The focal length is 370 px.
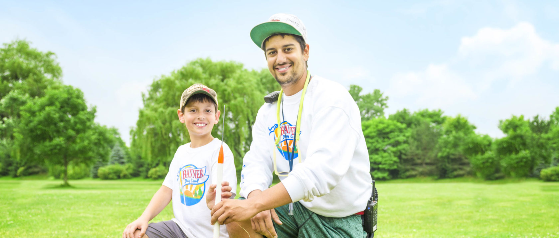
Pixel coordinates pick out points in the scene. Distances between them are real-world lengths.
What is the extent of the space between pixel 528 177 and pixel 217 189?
4088 centimetres

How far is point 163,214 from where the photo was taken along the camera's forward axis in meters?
11.4

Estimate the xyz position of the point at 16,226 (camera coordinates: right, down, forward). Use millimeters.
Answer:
(-6168, 2524, 8773)

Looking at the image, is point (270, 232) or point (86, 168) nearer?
point (270, 232)

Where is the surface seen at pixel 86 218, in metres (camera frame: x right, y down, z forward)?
(-5.33, 2.75, 10.32)

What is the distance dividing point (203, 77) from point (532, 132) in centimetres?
3024

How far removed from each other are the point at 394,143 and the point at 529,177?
54.0 feet

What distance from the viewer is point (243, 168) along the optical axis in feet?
9.19

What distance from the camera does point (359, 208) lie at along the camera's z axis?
8.43ft

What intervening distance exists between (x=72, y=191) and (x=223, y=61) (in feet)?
39.6

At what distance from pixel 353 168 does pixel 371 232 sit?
2.00 ft

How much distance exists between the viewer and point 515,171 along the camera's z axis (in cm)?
3372

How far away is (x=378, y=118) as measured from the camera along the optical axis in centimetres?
5278

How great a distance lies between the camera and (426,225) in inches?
376

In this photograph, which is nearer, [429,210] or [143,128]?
[429,210]

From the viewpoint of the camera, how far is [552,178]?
104 feet

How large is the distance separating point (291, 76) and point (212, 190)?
948 millimetres

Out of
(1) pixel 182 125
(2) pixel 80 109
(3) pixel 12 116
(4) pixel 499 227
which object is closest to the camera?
(4) pixel 499 227

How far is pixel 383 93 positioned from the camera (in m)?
56.5

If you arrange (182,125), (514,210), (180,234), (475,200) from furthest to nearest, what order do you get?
(182,125) → (475,200) → (514,210) → (180,234)

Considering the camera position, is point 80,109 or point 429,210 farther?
point 80,109

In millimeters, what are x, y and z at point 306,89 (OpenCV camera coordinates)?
(194, -208, 2674)

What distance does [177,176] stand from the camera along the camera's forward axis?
3.31 m
